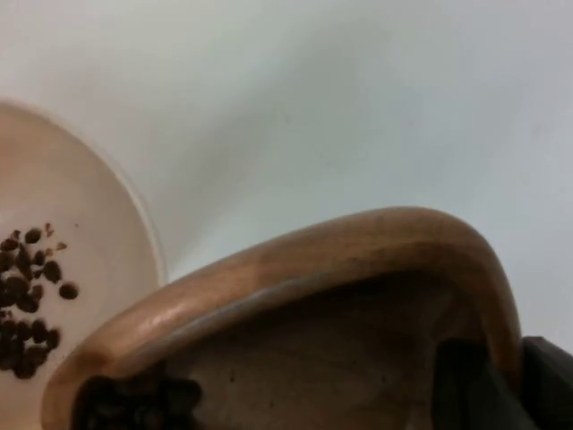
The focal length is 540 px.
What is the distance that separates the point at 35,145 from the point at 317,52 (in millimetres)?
187

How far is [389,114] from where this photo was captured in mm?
370

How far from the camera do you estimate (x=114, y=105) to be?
1.131ft

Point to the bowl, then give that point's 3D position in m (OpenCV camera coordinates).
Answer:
(99, 260), at (-0.113, 0.018, 0.334)

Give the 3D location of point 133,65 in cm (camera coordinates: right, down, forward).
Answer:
(-9.6, -10.4, 34.8)

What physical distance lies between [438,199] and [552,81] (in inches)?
4.77

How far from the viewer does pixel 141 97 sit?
0.347 metres

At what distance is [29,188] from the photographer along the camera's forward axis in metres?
0.329

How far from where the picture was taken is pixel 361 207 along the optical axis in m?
0.364

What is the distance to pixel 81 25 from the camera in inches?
13.56

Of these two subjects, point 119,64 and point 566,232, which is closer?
point 119,64

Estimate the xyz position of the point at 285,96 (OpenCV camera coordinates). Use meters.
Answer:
(0.000, -0.089, 0.361)

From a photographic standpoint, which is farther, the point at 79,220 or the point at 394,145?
the point at 394,145

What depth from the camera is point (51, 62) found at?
0.341 meters

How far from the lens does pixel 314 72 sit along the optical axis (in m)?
0.365

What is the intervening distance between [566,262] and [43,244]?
34.4 centimetres

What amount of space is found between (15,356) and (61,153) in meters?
0.123

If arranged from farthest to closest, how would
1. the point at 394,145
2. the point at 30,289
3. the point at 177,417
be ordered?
the point at 394,145 → the point at 30,289 → the point at 177,417
